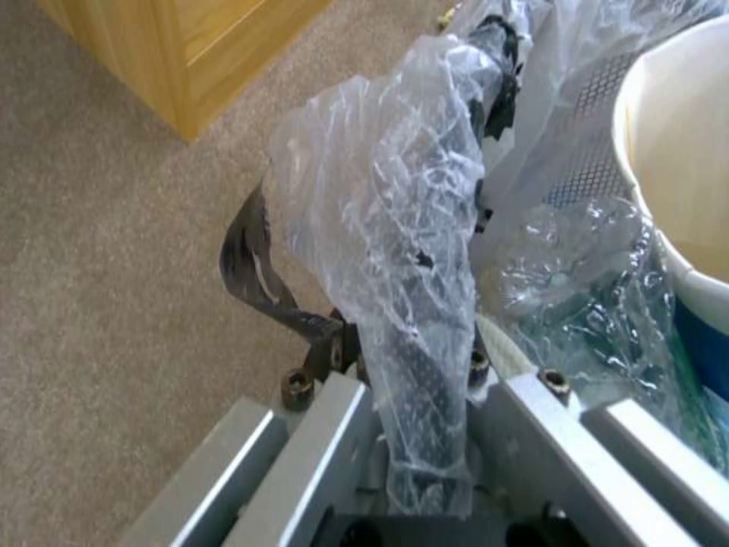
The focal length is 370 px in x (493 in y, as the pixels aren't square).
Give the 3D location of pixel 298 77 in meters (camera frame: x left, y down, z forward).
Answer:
(0.106, -0.242, 0.600)

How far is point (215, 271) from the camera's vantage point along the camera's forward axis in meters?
0.45

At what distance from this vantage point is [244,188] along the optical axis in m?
0.51

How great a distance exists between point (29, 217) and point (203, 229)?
189 millimetres

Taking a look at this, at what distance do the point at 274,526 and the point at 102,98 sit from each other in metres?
0.59

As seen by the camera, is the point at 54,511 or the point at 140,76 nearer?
the point at 54,511

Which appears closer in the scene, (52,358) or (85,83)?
(52,358)

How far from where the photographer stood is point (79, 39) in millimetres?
518

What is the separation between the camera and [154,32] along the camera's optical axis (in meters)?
0.43

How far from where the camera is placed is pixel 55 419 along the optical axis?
1.194 feet

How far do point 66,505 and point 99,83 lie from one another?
0.41 m

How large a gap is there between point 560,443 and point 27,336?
49.9 cm

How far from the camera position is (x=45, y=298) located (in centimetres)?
39.9

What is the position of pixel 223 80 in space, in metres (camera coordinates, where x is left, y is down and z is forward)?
(0.195, -0.204, 0.514)

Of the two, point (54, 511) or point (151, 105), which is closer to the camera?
point (54, 511)

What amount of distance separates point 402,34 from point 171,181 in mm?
498

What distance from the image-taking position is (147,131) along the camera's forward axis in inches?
19.68

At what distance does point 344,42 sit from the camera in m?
0.68

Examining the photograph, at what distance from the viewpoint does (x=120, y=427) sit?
1.230ft

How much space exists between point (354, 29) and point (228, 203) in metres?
0.38

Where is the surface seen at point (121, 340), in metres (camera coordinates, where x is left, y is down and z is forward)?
(0.265, 0.053, 0.403)
